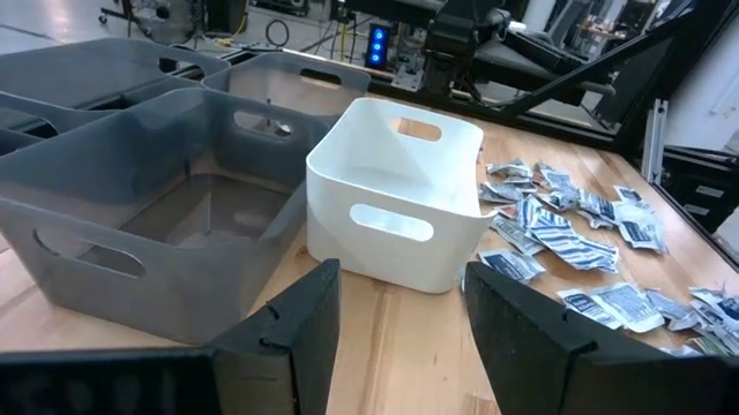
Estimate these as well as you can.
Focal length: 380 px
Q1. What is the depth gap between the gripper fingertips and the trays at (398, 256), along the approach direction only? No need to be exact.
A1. 16 cm

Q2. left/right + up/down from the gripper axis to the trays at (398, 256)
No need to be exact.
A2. right by 1 cm and down by 8 cm

